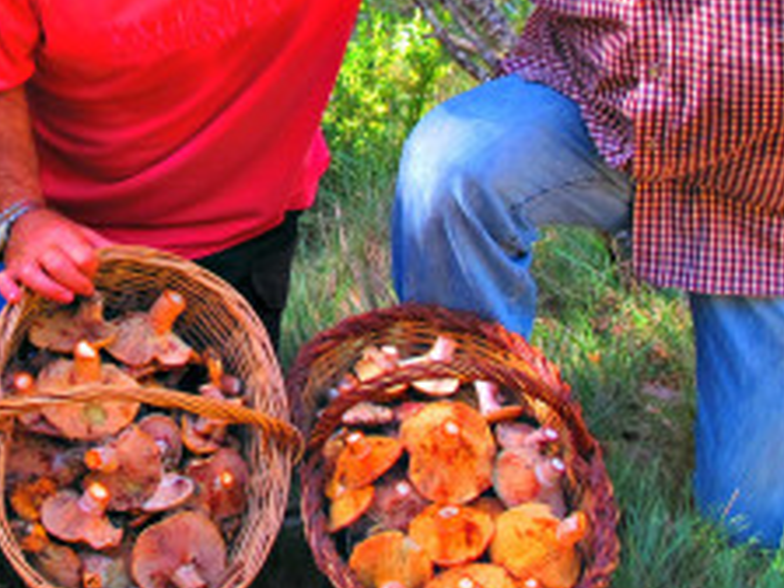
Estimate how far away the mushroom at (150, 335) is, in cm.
329.5
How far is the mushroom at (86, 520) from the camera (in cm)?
309.0
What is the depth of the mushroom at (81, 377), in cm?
319.3
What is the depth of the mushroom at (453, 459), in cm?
311.7
